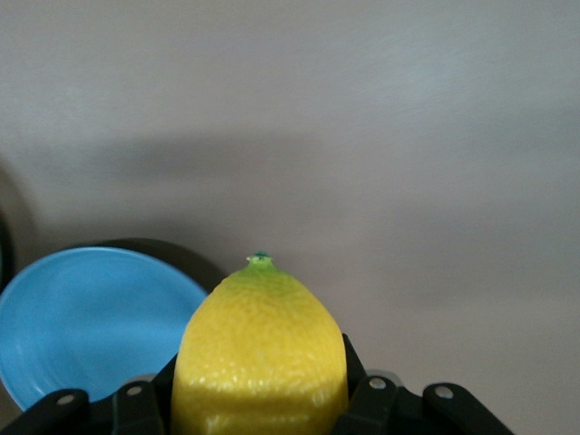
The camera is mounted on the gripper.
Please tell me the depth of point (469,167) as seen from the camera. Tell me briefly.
Approximately 25.9 centimetres.
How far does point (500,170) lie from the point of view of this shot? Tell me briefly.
Depth: 25.9 centimetres.
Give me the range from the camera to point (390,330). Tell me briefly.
I'd say 29.8 centimetres.
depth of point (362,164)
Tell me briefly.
Close to 26.1 centimetres.
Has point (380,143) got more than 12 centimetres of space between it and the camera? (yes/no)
Yes.
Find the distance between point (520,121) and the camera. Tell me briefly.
About 24.9 centimetres.
